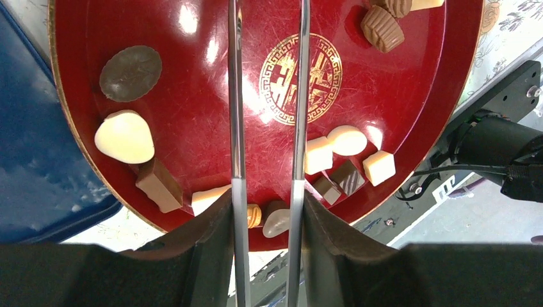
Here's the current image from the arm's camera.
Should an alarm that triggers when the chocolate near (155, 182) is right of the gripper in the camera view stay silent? yes
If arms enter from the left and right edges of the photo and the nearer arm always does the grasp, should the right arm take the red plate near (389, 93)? yes
